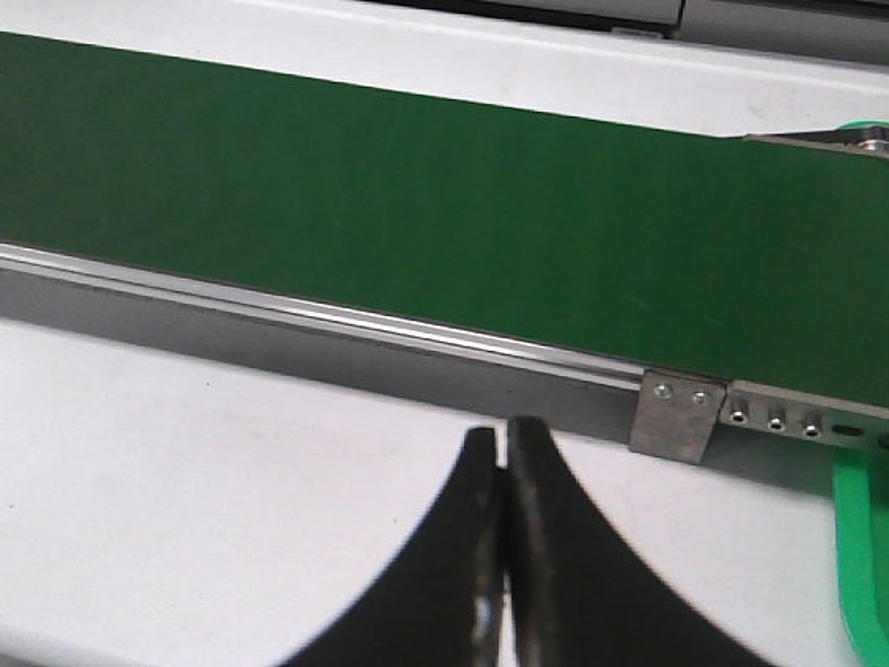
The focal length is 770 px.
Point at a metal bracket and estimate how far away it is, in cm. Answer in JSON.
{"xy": [677, 406], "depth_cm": 32.5}
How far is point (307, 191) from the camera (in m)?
0.377
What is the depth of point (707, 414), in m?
0.324
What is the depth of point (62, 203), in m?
0.372
